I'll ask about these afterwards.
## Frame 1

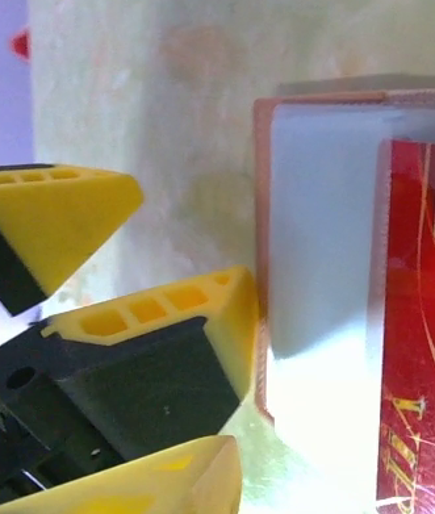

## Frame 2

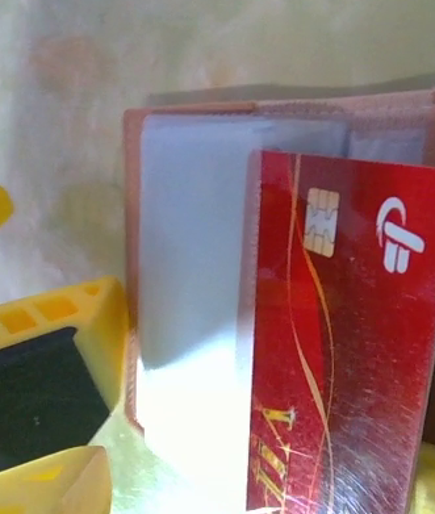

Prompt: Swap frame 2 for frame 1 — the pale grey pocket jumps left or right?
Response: right

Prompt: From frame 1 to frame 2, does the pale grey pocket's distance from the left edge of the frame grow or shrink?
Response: shrink

